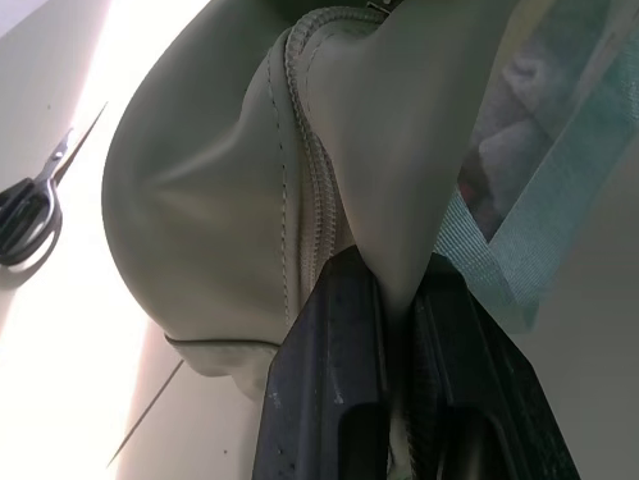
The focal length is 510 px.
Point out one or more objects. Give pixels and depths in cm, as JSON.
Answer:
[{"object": "pouch", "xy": [220, 200], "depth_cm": 10.5}]

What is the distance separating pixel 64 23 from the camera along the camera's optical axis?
44.7 centimetres

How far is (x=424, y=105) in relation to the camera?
7.6 cm

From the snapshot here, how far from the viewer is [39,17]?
464 millimetres

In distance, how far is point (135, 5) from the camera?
1.431ft

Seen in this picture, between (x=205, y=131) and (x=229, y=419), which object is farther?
(x=229, y=419)

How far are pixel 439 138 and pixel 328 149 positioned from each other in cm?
2.3

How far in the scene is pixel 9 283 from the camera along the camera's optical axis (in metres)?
0.291

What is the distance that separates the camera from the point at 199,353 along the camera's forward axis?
14.1 centimetres

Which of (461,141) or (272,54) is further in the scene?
(272,54)

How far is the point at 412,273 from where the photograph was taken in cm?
7.5

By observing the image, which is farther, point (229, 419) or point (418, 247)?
point (229, 419)

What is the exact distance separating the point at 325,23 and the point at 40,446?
0.231m

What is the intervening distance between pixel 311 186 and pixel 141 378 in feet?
0.602

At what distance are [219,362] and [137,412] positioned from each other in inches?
4.59

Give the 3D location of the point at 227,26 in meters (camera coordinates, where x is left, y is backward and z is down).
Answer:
(0.022, -0.121, -0.052)

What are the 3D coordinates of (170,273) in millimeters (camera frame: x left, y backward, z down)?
(35, -120, 8)

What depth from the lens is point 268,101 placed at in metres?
0.096
